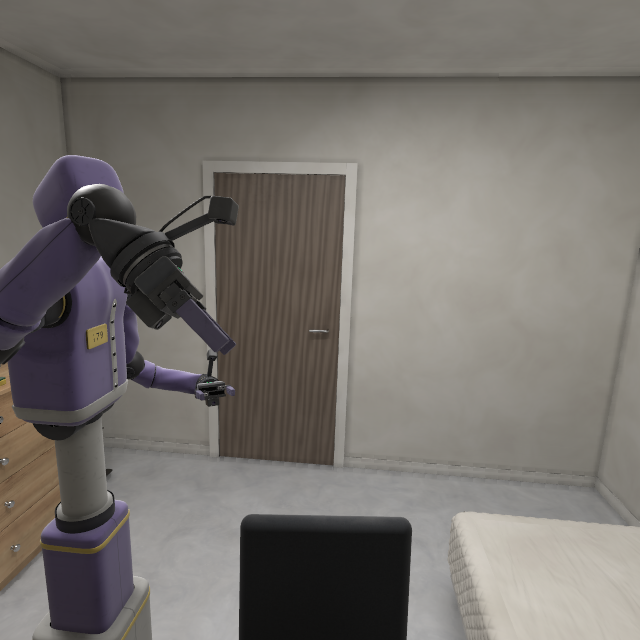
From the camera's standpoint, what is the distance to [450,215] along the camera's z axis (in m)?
2.655

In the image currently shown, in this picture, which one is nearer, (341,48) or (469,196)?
(341,48)

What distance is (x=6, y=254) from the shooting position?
2.384 metres

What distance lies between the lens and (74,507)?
91.6 cm

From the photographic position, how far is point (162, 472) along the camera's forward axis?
2.926m

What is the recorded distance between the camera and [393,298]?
2.797m

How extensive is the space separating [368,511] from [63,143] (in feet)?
10.139

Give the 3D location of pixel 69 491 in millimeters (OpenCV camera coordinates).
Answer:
(-541, 371, 908)

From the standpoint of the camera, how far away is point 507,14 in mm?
1782

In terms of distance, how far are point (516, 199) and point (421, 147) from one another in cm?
67.0

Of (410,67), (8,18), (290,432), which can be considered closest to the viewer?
(8,18)

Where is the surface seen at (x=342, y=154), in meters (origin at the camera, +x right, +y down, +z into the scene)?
(0.142, -1.042, 2.647)

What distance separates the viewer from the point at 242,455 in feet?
10.258

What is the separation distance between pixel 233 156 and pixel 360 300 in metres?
1.249

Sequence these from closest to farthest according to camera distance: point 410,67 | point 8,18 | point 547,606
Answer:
point 547,606 → point 8,18 → point 410,67

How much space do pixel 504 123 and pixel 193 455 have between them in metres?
3.076

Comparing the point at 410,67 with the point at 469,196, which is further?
the point at 469,196

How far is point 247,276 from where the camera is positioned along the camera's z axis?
9.345ft

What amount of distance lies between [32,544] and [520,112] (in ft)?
11.620

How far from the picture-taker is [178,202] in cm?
281.2

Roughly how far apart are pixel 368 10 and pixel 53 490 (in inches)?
109.07

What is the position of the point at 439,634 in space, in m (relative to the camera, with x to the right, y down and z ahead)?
(0.513, 1.349, 1.803)

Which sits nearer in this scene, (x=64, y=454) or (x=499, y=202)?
(x=64, y=454)
